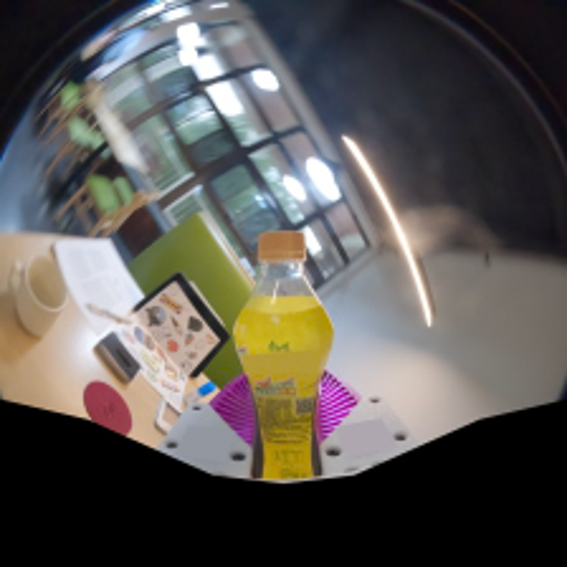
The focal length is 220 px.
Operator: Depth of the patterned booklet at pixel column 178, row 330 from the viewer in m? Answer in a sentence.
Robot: The patterned booklet at pixel column 178, row 330 lies at roughly 0.53 m from the camera.
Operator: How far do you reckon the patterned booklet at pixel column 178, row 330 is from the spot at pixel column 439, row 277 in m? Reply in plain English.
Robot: Straight-line distance, the patterned booklet at pixel column 178, row 330 to the spot at pixel column 439, row 277: 2.23 m.
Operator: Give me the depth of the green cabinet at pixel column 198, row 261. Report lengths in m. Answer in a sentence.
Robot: The camera is separated from the green cabinet at pixel column 198, row 261 by 1.06 m.
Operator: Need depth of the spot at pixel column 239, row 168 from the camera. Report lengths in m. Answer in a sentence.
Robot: The range from the camera to the spot at pixel column 239, row 168 is 2.60 m.
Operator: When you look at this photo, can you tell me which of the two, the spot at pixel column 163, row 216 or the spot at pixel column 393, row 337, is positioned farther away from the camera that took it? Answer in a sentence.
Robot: Measured from the camera, the farther of the spot at pixel column 163, row 216 and the spot at pixel column 393, row 337 is the spot at pixel column 163, row 216.
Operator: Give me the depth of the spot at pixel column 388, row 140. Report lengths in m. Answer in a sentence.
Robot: The camera sees the spot at pixel column 388, row 140 at a depth of 1.85 m.
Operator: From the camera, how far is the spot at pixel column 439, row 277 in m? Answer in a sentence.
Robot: The spot at pixel column 439, row 277 has a depth from the camera of 1.81 m.
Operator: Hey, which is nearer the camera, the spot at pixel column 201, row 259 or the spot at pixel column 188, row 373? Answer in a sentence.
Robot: Of the spot at pixel column 201, row 259 and the spot at pixel column 188, row 373, the lower depth value goes to the spot at pixel column 188, row 373.
